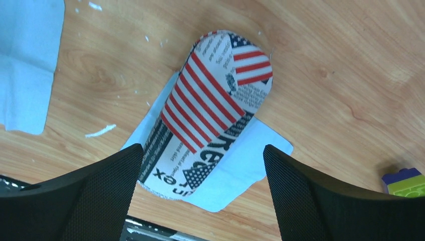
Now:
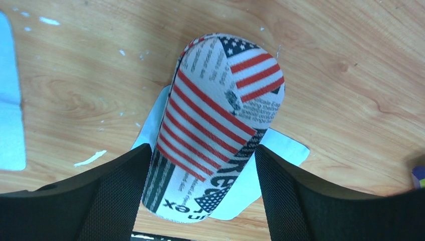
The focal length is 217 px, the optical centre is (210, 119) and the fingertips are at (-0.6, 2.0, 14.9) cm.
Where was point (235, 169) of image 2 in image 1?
[222, 146]
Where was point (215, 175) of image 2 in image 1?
[205, 149]
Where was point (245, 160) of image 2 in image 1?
[233, 139]
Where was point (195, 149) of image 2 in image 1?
[192, 121]
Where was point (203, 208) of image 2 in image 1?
[188, 182]
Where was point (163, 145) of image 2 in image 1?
[166, 114]
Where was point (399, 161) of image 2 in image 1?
[371, 168]
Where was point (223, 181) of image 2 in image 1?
[210, 156]
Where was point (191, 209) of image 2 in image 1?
[177, 181]
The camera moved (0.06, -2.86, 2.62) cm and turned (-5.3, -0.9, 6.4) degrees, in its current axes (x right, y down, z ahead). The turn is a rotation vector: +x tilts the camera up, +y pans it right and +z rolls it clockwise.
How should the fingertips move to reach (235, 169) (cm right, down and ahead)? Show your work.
Same point in image 1: (222, 146)
Lens distortion: small
Without the rotation = (222, 146) rotated by (5.3, 0.9, -6.4) degrees = (227, 124)
Disparity in y = 124 - 169 = -45 px
Pixels from centre = 124 - 119 = 5 px
Depth = (focal length * move down - pixels from centre * move ahead) / disparity = (217 * (-2.86) - 5 * 2.62) / (-45) = (-620.62 - 13.1) / (-45) = -633.72 / (-45) = 14.1 cm
Right of the camera = (x - centre x) * depth / focal length = (235 - 210) * 14.1 / 217 = 1.6 cm
Down from the camera = (y - centre y) * depth / focal length = (169 - 119) * 14.1 / 217 = 3.2 cm
From the fingertips = (right, down, depth) - fingertips = (1.6, 3.2, 14.1) - (-0.6, 2.0, 14.9) = (2.2, 1.2, -0.8) cm
Between the fingers? maybe
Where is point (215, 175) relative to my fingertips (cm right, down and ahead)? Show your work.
Same point in image 1: (205, 149)
Lens distortion: small
Without the rotation = (205, 149) rotated by (5.3, 0.9, -6.4) degrees = (211, 129)
Disparity in y = 129 - 175 = -46 px
Pixels from centre = 129 - 119 = 10 px
Depth = (focal length * move down - pixels from centre * move ahead) / disparity = (217 * (-2.86) - 10 * 2.62) / (-46) = (-620.62 - 26.2) / (-46) = -646.82 / (-46) = 14.1 cm
Right of the camera = (x - centre x) * depth / focal length = (215 - 210) * 14.1 / 217 = 0.3 cm
Down from the camera = (y - centre y) * depth / focal length = (175 - 119) * 14.1 / 217 = 3.6 cm
From the fingertips = (right, down, depth) - fingertips = (0.3, 3.6, 14.1) - (-0.6, 2.0, 14.9) = (0.9, 1.6, -0.8) cm
Between the fingers? yes
